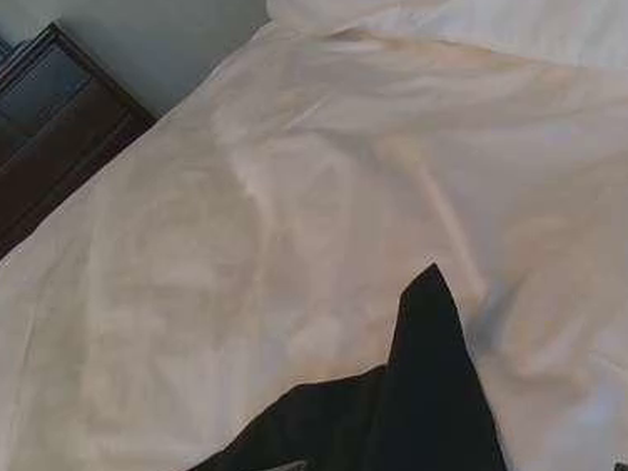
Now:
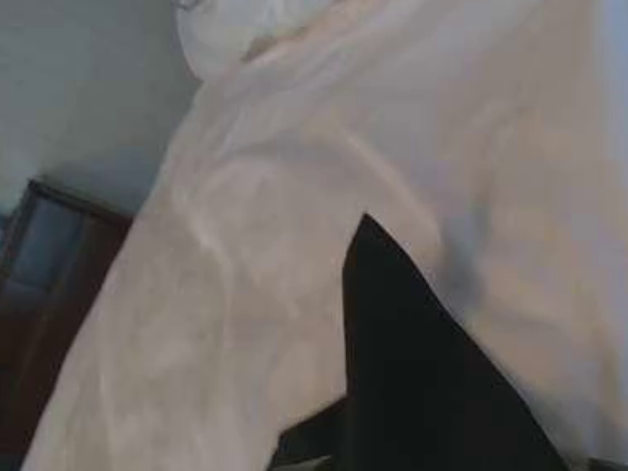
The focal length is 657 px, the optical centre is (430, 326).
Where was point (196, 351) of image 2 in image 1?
[218, 282]
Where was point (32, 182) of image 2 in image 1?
[52, 26]
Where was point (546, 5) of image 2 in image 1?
[615, 165]
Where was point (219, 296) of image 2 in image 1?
[256, 245]
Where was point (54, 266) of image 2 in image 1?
[42, 115]
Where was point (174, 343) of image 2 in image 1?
[193, 263]
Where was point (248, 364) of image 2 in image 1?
[273, 317]
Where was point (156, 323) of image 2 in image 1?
[174, 235]
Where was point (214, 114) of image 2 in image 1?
[291, 76]
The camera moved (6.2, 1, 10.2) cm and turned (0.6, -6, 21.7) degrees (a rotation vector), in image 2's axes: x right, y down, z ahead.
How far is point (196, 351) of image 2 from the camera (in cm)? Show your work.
Same point in image 1: (218, 282)
Lens distortion: small
Without the rotation = (218, 282) rotated by (-0.6, 6, -21.7) degrees = (290, 356)
Parallax in x = 290 - 196 = 94 px
Pixels from centre = 290 - 430 = -140 px
Depth = (focal length * move right - pixels from centre * move ahead) / parallax = (657 * 6.2 - (-140) * 10.2) / 94 = (4073.4 - (-1428)) / 94 = 5501.4 / 94 = 58.5 cm
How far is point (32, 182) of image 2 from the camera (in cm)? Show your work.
Same point in image 1: (52, 26)
Lens distortion: small
Without the rotation = (52, 26) rotated by (-0.6, 6, -21.7) degrees = (63, 190)
Parallax in x = 63 - 32 = 31 px
Pixels from centre = 63 - 430 = -367 px
Depth = (focal length * move right - pixels from centre * move ahead) / parallax = (657 * 6.2 - (-367) * 10.2) / 31 = (4073.4 - (-3743.4)) / 31 = 7816.8 / 31 = 252.2 cm
